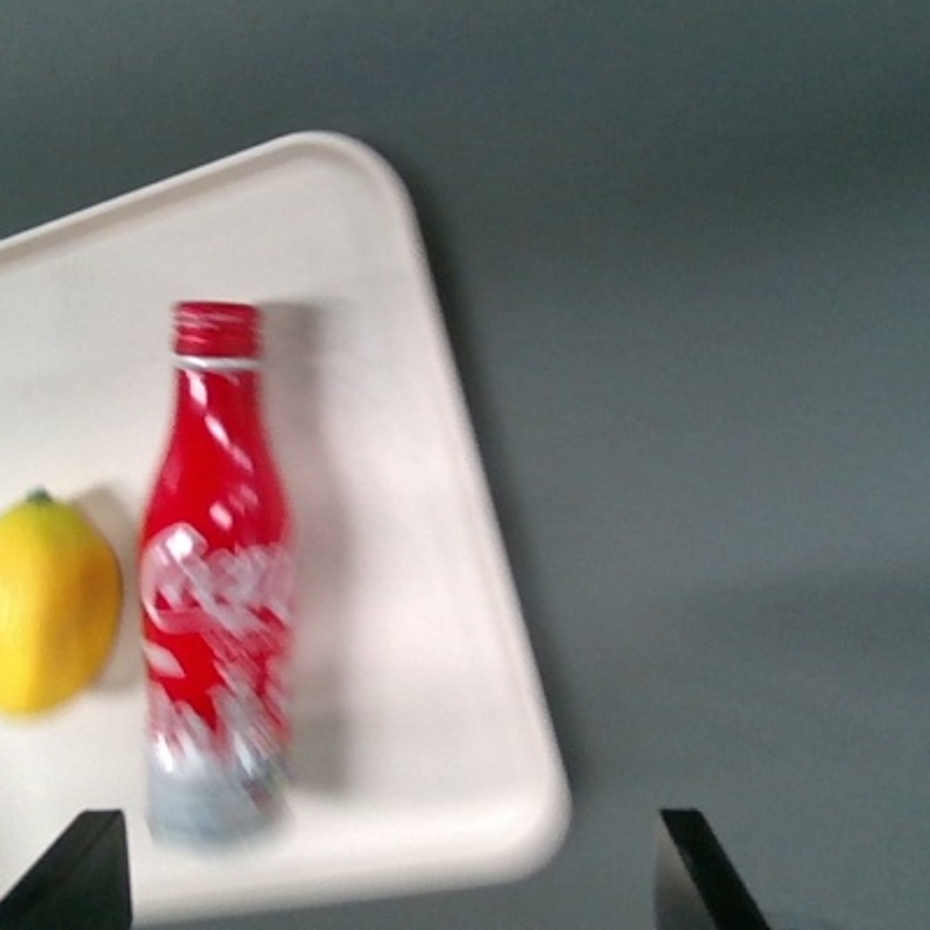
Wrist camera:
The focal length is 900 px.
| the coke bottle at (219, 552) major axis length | 18.5 cm |
